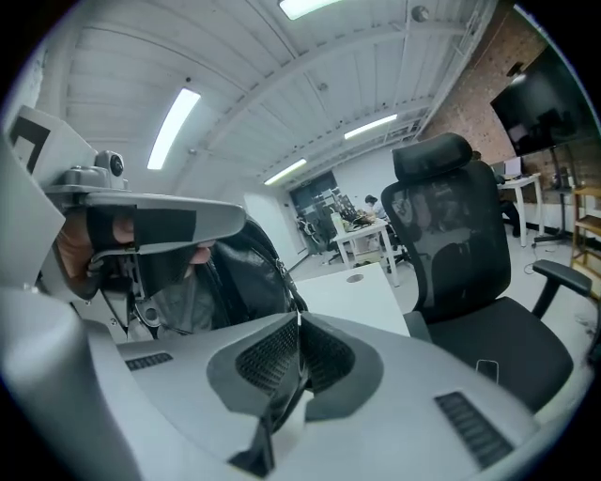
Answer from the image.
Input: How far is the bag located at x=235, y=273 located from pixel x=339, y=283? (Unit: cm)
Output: 39 centimeters
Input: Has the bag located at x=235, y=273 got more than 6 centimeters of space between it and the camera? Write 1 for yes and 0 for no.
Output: 1
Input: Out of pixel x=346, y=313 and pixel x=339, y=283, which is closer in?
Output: pixel x=346, y=313
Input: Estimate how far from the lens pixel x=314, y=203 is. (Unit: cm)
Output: 473 centimeters
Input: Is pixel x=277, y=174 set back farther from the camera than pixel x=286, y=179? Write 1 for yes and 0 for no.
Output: 0
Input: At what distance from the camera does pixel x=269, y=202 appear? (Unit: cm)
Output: 406 centimeters
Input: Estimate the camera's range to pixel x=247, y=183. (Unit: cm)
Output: 343 centimeters
